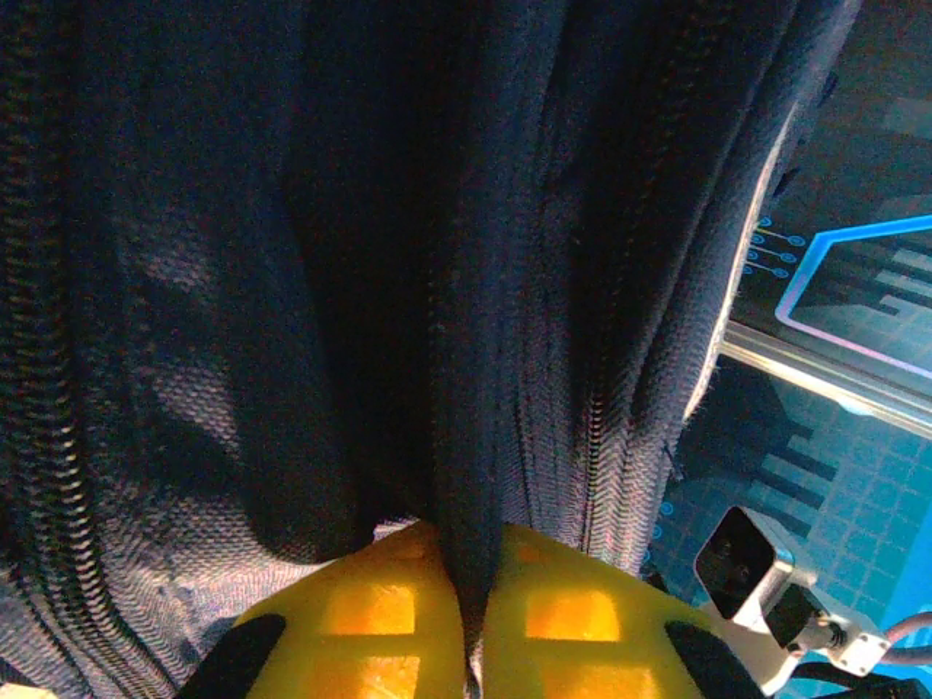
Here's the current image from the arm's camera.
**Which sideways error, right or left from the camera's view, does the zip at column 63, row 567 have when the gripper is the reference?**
left

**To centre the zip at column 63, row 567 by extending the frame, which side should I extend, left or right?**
left

